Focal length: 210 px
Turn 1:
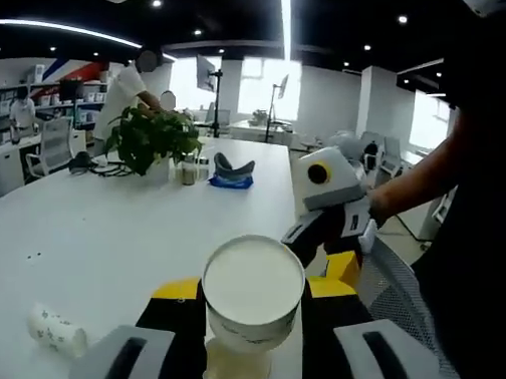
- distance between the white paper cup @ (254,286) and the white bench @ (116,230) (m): 0.54
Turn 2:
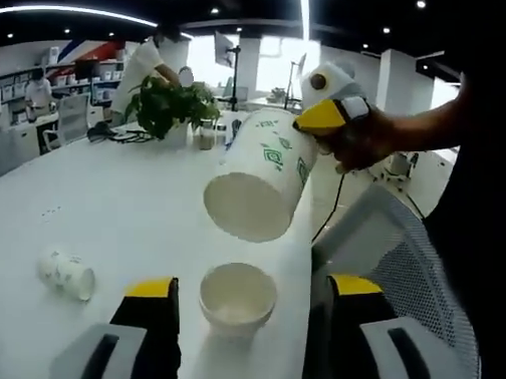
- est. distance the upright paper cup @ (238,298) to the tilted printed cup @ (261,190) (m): 0.13
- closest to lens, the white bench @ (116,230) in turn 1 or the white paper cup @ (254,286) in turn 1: white paper cup
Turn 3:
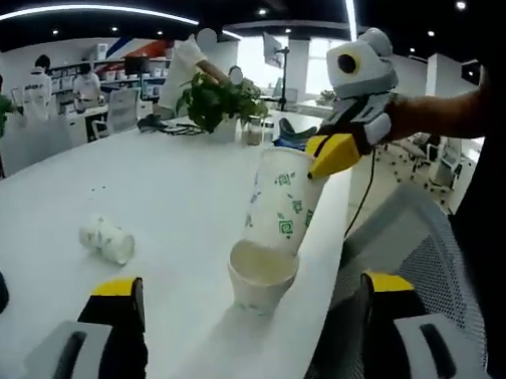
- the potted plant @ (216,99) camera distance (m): 0.77
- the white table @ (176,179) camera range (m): 0.58
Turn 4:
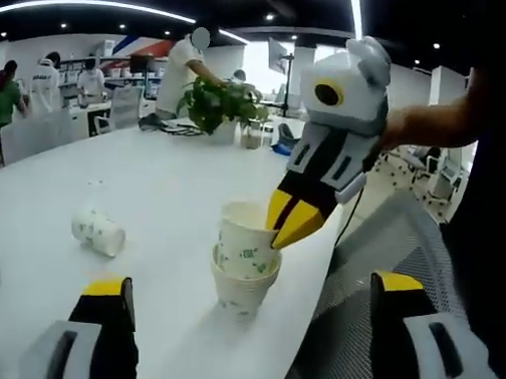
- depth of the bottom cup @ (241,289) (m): 0.19
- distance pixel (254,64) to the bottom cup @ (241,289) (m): 6.12
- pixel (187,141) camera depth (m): 0.93
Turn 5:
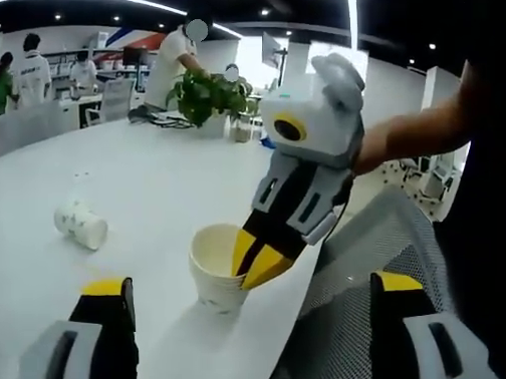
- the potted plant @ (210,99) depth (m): 0.78
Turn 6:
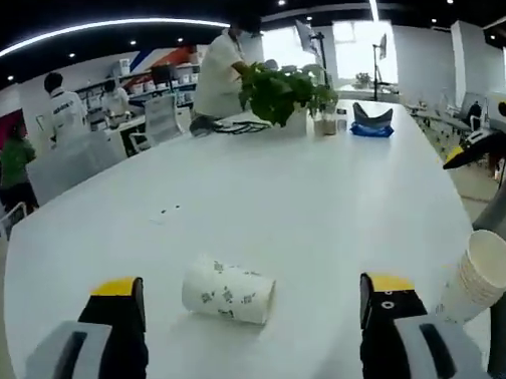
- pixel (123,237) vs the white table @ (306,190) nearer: pixel (123,237)
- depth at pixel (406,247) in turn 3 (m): 0.25
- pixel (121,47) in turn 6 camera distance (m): 3.54
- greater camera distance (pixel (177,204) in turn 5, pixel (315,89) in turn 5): pixel (177,204) in turn 5
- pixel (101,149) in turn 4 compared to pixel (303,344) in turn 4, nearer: pixel (303,344) in turn 4
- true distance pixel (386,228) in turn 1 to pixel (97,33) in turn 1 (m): 5.83
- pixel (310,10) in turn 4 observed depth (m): 3.20
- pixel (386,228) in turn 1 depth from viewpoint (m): 2.26
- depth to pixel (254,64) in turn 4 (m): 5.18
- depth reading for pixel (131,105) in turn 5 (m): 2.16
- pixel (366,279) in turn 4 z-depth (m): 0.29
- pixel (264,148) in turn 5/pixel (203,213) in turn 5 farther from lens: pixel (264,148) in turn 5
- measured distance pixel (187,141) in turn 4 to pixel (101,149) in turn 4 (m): 0.41
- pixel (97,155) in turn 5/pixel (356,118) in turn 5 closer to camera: pixel (356,118) in turn 5
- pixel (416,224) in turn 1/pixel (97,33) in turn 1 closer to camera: pixel (416,224) in turn 1
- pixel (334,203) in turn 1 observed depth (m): 0.23
